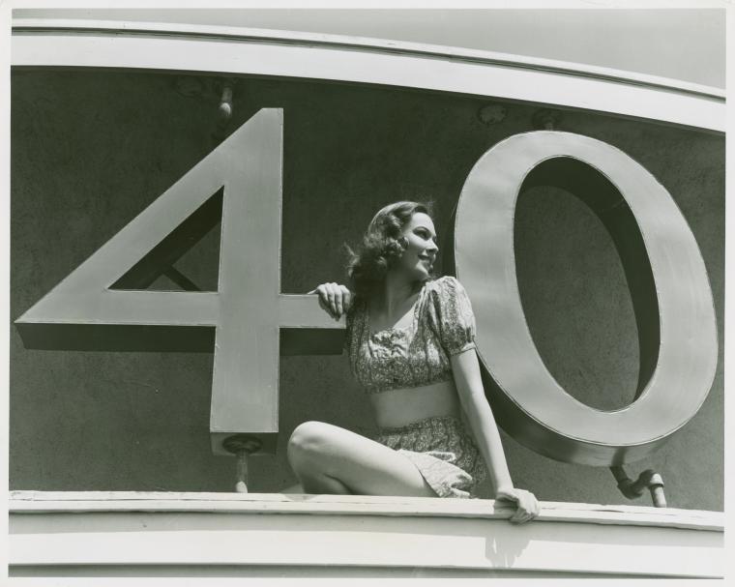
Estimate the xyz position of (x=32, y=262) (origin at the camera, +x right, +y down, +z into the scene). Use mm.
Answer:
(-1789, -165, 7059)

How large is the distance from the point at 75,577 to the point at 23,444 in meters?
2.32

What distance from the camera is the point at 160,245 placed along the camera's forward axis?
549 cm

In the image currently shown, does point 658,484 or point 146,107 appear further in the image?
point 146,107

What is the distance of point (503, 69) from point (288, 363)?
2.01 m

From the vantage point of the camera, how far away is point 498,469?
499cm

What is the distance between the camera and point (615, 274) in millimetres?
7266

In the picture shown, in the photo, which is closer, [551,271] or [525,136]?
[525,136]

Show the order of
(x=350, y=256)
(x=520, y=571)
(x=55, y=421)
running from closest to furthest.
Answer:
(x=520, y=571) < (x=350, y=256) < (x=55, y=421)

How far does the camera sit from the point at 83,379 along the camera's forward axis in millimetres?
6988

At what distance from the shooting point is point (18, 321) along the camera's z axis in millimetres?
5242

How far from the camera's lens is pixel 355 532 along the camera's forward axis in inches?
188

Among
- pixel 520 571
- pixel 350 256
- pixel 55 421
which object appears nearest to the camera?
pixel 520 571

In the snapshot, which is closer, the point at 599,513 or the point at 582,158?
the point at 599,513

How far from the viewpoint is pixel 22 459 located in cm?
677

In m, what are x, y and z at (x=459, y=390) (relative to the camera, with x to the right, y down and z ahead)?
(0.37, 0.38, 5.26)

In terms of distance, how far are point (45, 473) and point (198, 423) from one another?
32.4 inches

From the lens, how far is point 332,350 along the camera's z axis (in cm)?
552

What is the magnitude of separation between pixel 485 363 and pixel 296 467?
35.9 inches

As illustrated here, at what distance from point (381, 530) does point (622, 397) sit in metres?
2.81

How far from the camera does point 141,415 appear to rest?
6945 millimetres

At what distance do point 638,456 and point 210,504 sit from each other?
1890 mm

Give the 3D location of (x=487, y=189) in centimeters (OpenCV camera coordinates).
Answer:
(53, -46, 582)
